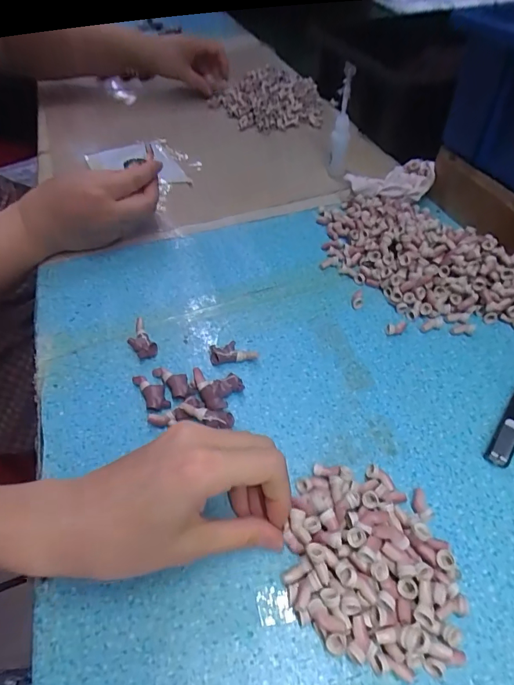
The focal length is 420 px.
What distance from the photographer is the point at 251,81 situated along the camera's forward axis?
2.036ft

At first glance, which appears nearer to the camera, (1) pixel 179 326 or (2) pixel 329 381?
(2) pixel 329 381

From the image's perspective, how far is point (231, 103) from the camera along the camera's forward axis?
0.620 meters

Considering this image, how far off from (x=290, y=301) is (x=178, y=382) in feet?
0.417

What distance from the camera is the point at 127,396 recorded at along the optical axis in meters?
0.319

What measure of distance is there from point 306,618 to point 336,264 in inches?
11.42

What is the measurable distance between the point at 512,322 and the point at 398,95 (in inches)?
12.04

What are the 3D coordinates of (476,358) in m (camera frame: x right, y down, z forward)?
(0.175, 0.013, 0.335)

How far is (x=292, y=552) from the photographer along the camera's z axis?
0.805ft

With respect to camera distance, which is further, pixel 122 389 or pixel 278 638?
pixel 122 389

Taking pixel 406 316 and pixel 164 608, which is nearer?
pixel 164 608

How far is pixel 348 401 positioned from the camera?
0.312m

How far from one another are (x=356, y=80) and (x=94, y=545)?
60.1cm

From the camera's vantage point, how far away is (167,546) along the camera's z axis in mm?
207

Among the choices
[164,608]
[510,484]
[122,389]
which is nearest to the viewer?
[164,608]

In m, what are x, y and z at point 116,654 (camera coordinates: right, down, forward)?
(-0.072, 0.160, 0.215)

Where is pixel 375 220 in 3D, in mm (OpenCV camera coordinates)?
(118, -122, 419)

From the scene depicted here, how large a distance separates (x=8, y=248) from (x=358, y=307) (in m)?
0.328

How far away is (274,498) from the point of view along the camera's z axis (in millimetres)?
231

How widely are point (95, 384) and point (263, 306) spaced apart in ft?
0.504

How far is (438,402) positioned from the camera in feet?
1.017

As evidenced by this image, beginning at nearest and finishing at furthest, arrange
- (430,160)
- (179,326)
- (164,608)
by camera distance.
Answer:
(164,608)
(179,326)
(430,160)

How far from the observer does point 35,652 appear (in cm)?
21.7
